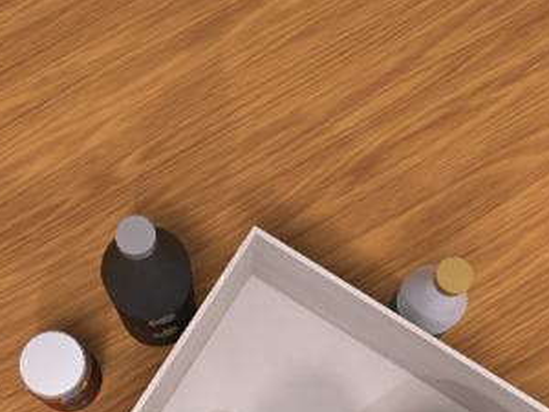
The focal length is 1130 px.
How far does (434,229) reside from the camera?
1.166 metres

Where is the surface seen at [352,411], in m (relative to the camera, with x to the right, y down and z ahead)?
(0.077, 0.203, 1.108)

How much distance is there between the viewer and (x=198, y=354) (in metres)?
1.109

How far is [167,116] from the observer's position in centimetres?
118.7

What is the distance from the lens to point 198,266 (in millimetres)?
1144

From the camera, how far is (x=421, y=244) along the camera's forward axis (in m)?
1.161

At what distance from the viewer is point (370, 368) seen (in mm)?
1120

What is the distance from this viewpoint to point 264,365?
1117 millimetres

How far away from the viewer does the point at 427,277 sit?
0.968 m

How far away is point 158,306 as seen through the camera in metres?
0.937
